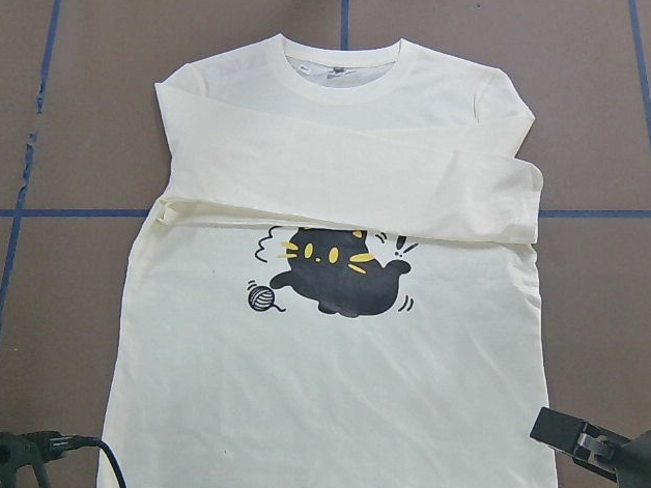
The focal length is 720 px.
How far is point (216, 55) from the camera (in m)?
0.98
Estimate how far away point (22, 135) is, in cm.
93.4
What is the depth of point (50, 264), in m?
0.87
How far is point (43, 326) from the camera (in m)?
0.84
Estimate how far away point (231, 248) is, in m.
0.88
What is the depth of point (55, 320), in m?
0.84
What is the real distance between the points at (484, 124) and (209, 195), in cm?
36.1
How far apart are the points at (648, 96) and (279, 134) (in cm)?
49.4
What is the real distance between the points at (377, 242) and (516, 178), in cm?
19.1
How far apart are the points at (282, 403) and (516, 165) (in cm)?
40.8
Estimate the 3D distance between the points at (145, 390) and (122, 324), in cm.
8.5
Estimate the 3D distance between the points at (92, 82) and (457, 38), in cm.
49.4
